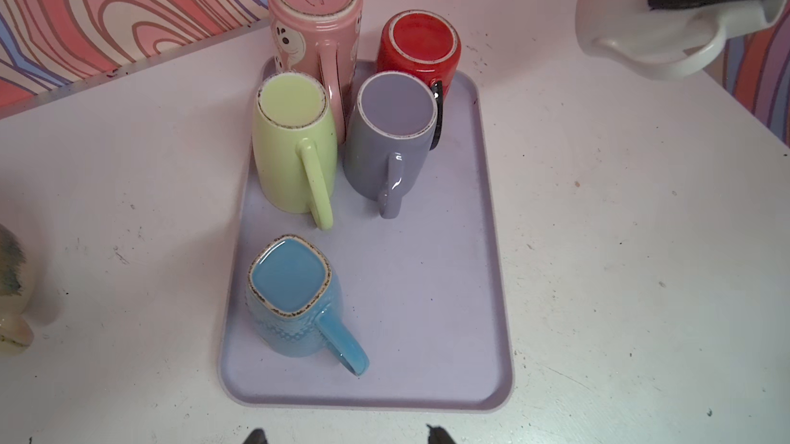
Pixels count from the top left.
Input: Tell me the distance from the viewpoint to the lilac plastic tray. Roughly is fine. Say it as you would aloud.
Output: Thirty-three centimetres.
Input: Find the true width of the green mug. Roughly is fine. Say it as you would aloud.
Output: Seven centimetres.
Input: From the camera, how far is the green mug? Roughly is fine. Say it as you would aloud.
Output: Twenty-five centimetres.
